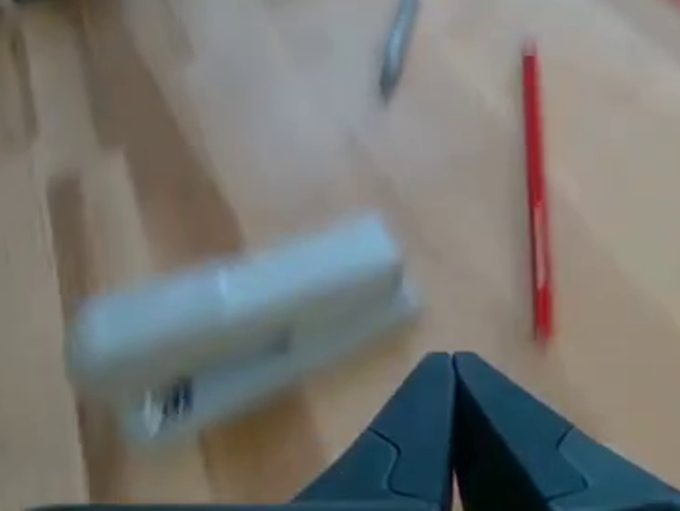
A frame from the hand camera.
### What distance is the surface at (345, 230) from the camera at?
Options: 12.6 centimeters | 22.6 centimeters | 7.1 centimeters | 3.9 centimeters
22.6 centimeters

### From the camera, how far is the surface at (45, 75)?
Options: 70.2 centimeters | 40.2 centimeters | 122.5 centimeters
40.2 centimeters

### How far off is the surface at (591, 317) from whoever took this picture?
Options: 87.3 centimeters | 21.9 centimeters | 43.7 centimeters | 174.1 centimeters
21.9 centimeters

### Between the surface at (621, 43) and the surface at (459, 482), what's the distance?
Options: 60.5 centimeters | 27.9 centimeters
27.9 centimeters

